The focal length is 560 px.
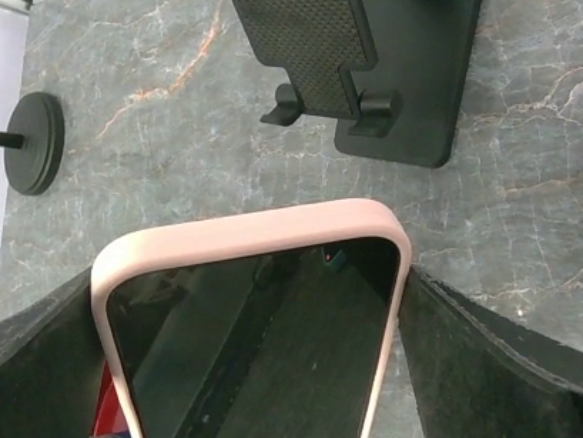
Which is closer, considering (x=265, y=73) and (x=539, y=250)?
(x=539, y=250)

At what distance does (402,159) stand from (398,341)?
3.90 inches

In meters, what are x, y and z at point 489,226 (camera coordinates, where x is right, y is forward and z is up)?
(0.097, 0.280, -0.003)

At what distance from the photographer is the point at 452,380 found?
4.24 inches

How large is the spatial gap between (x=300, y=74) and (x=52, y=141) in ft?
1.251

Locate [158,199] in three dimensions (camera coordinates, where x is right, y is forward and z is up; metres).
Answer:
(-0.108, 0.450, 0.016)

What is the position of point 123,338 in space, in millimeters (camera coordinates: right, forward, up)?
(-39, 130, -28)

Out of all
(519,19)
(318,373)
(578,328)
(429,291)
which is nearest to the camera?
(429,291)

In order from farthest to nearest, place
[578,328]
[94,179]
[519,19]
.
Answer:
[94,179], [519,19], [578,328]

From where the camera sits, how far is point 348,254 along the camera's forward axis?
13.0 centimetres

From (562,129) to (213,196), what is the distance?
236 millimetres

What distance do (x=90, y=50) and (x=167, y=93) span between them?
14.4 cm

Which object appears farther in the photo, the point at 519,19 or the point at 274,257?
the point at 519,19

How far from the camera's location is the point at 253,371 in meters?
0.153

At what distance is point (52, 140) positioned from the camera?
0.551 meters

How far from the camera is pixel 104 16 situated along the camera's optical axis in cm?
52.3

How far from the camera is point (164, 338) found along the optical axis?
0.440 feet

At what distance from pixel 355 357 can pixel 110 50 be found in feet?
1.461

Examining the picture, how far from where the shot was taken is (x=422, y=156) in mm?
298

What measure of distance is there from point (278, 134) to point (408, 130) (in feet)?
0.327

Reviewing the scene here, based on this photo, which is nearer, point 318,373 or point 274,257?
point 274,257

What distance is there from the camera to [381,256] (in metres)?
0.133

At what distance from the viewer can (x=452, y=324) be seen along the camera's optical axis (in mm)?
107
